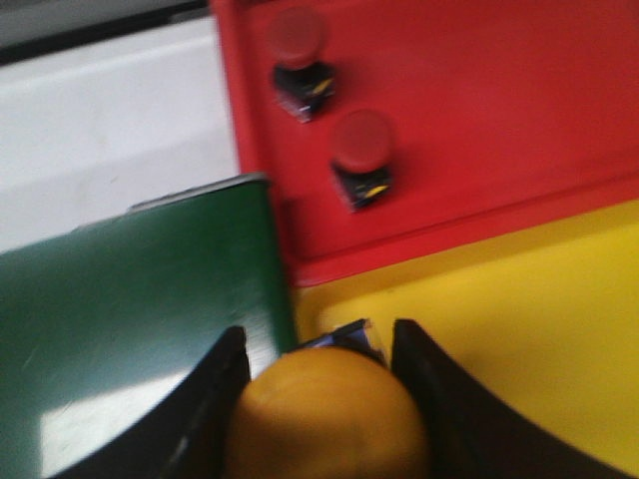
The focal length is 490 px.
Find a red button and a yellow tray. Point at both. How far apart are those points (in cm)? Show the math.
Red button: at (362, 135), depth ≈ 28.2 cm
Yellow tray: at (533, 308), depth ≈ 32.5 cm
Offset across the image ≈ 15.7 cm
Depth offset = 32.5 − 28.2 = 4.3 cm
Total distance = √(offset across the image² + depth offset²) = √(15.7² + 4.3²) = 16.3 cm
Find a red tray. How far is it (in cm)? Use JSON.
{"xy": [509, 99], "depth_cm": 36.6}
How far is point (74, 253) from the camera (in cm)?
28.0
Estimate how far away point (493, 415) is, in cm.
7.5
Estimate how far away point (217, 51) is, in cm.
39.5
